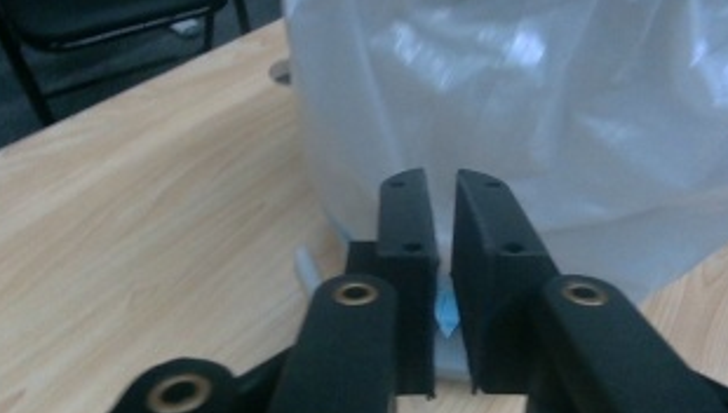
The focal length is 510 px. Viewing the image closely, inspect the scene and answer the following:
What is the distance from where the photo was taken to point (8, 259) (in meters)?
0.34

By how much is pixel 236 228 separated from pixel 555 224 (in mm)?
238

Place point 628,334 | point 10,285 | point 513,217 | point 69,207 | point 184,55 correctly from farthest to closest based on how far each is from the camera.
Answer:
point 184,55 → point 69,207 → point 10,285 → point 513,217 → point 628,334

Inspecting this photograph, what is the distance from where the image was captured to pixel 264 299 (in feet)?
1.06

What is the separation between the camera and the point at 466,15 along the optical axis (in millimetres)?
144

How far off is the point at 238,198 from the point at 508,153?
255 mm

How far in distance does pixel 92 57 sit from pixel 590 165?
5.299 ft

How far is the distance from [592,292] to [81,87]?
135.2 cm

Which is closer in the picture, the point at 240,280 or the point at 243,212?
the point at 240,280

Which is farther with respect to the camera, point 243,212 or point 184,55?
point 184,55

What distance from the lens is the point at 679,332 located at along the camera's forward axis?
31.5 cm

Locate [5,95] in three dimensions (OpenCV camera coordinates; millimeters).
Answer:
(-980, -307, 1440)

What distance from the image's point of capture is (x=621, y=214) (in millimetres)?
173

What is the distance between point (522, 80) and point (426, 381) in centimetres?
9.8

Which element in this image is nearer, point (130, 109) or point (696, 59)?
point (696, 59)

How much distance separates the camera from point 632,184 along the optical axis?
16.3 centimetres

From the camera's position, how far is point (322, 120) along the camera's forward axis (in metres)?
0.18

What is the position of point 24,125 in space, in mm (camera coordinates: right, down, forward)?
(-873, -210, 1353)

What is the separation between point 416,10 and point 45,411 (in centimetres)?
27.4

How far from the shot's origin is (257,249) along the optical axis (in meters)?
0.35

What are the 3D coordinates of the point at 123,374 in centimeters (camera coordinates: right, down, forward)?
(-13.2, 9.2, 28.8)

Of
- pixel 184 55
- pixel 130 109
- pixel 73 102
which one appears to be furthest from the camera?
pixel 184 55

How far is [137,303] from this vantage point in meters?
0.32
